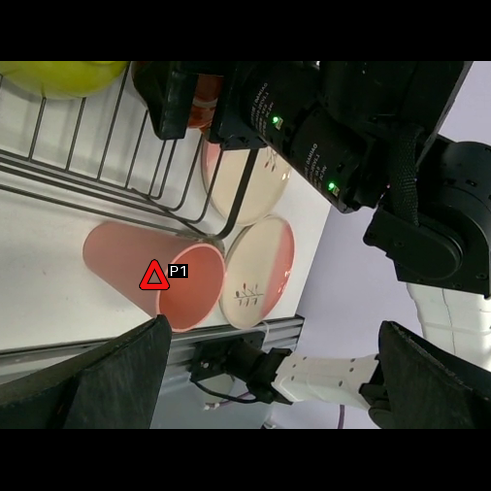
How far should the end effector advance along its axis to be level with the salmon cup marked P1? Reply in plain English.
Along where the gripper points, the separation between its tips and the salmon cup marked P1 is 12.7 centimeters.
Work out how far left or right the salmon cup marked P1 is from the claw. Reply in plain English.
In the left-right direction, the salmon cup marked P1 is displaced from the claw by 11.0 centimeters left.
